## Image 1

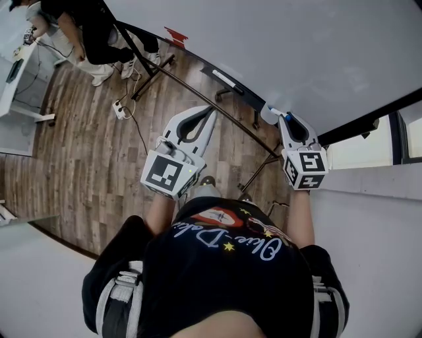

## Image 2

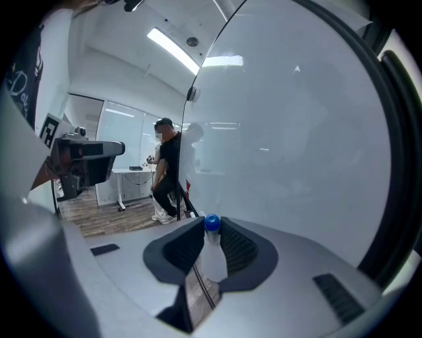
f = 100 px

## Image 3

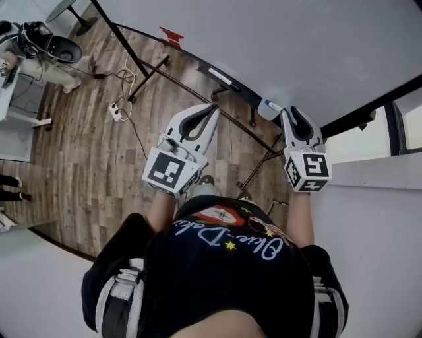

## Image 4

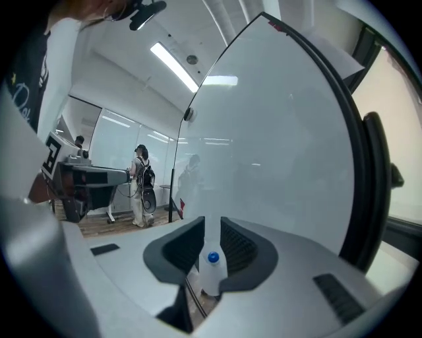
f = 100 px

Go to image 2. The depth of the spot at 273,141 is 11.9 cm.
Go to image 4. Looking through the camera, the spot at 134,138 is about 218.5 cm away.
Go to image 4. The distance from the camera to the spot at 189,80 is 149.5 cm.
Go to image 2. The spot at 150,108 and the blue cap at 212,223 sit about 330.7 cm from each other.
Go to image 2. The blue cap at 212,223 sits 9.5 cm from the camera.
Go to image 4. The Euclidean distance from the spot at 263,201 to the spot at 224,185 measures 11.3 cm.
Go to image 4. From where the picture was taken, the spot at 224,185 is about 24.3 cm away.
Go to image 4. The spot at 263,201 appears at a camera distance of 14.3 cm.
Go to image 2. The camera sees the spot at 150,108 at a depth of 230.5 cm.
